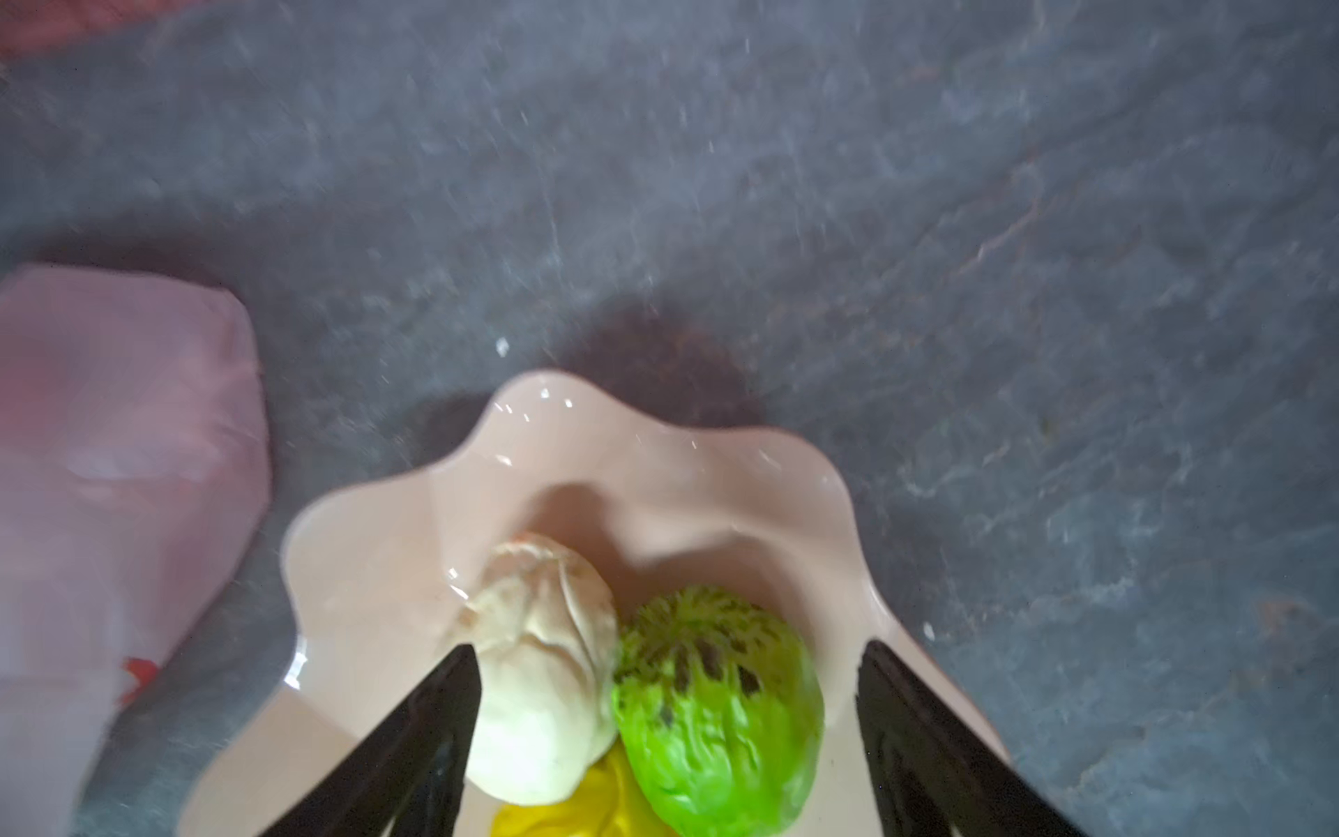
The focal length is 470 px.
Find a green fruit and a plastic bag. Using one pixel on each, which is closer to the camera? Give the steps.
Green fruit: at (718, 699), depth: about 13.3 cm
Plastic bag: at (132, 405), depth: about 22.3 cm
Comparison: 13.3 < 22.3
Closer: green fruit
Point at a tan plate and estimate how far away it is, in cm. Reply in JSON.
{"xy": [681, 507], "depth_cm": 18.6}
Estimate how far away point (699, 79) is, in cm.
26.2
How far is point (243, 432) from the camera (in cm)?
25.0
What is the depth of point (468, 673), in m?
0.091
